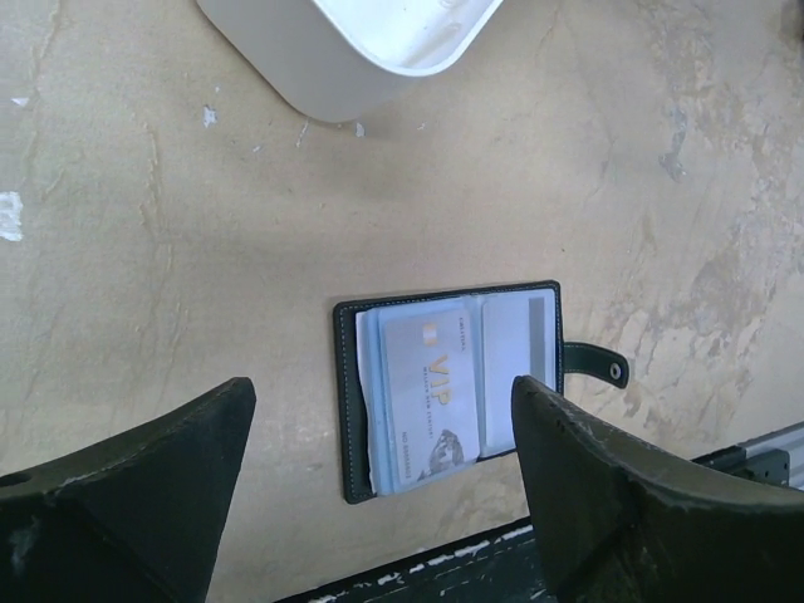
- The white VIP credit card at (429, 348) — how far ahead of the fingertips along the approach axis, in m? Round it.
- Around 0.07 m
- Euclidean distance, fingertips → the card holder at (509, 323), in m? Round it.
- Around 0.16 m
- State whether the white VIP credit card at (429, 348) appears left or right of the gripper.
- Right
